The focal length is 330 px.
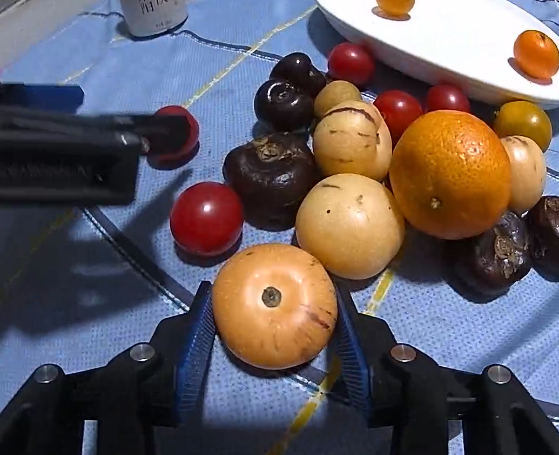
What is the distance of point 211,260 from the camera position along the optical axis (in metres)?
0.143

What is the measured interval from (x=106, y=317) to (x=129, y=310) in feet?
0.040

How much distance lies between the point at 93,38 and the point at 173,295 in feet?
1.068

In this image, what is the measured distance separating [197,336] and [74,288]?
8.8 cm

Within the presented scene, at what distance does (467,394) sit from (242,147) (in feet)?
0.439

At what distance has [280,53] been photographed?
0.228 meters

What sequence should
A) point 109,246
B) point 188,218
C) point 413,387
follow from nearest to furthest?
point 413,387 < point 188,218 < point 109,246

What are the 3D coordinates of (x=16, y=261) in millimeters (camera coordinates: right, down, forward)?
(-149, 22, 145)

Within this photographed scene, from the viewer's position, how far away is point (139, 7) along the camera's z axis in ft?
0.790

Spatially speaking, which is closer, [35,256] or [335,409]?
[335,409]

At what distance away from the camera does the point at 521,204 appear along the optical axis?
123 millimetres

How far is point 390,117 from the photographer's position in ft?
0.503

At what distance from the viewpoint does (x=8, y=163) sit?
62 mm

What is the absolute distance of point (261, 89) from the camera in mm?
162

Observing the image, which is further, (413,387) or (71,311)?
(71,311)

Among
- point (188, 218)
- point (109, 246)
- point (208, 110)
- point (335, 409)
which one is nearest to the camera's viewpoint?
point (335, 409)

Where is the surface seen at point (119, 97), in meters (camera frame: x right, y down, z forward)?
(-0.121, -0.096, 0.216)

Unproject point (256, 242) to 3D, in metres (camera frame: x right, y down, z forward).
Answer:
(-0.010, 0.007, 0.146)

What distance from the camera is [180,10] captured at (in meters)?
0.266

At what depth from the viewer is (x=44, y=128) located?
0.070 metres

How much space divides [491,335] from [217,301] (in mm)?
112

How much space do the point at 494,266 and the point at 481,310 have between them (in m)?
0.021

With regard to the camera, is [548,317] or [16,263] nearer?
[548,317]
